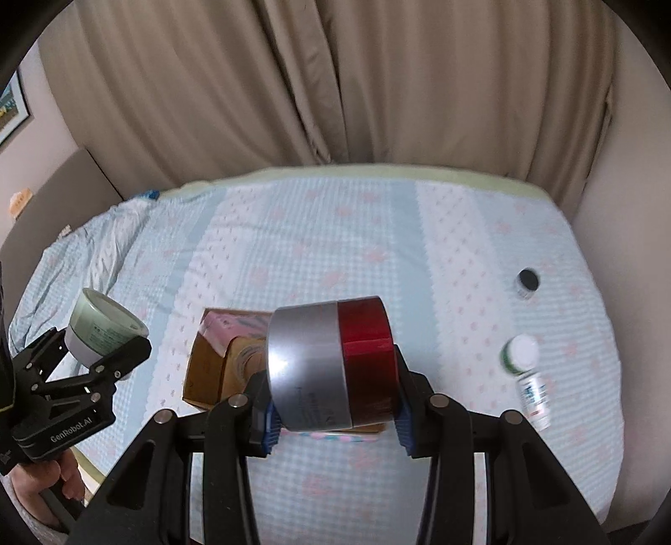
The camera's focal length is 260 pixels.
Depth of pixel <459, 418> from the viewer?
Around 63 millimetres.
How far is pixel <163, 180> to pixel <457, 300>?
Around 1182 millimetres.
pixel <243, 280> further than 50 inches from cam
Nope.
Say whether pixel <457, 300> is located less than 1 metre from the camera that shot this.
Yep.
